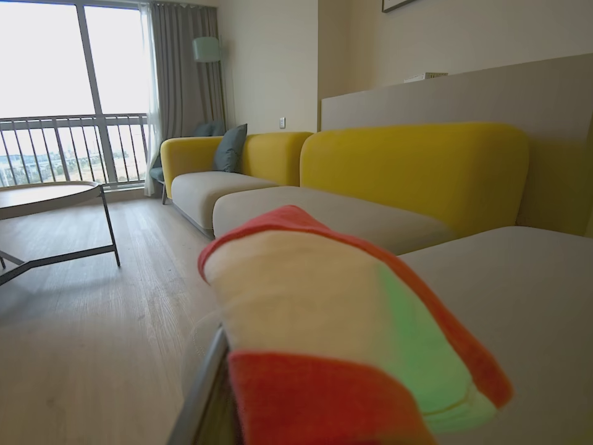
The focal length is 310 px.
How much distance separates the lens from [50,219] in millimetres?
2448

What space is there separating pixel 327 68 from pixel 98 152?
101.81 inches

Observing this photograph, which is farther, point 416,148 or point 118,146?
point 118,146

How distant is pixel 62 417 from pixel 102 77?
3379 mm

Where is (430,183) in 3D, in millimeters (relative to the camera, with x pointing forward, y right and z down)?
(1176, 488, -145)

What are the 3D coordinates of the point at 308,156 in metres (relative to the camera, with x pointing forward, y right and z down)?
(1.817, 0.068, -0.389)

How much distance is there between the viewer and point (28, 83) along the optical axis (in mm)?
2637

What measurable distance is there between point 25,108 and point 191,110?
1.630 m

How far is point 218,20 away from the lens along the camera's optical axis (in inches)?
130.61

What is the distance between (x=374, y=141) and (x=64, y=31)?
3.298m

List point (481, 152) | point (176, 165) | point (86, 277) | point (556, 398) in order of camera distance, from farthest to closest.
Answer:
point (176, 165) → point (86, 277) → point (481, 152) → point (556, 398)

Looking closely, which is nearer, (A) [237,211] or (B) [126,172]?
(A) [237,211]

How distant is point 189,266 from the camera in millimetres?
1540

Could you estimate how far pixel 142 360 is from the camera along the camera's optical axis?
2.980 ft

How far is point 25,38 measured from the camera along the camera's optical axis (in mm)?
2538

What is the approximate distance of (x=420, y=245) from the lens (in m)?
0.939

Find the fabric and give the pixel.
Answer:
(327,309)

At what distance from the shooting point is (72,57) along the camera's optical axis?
109.91 inches
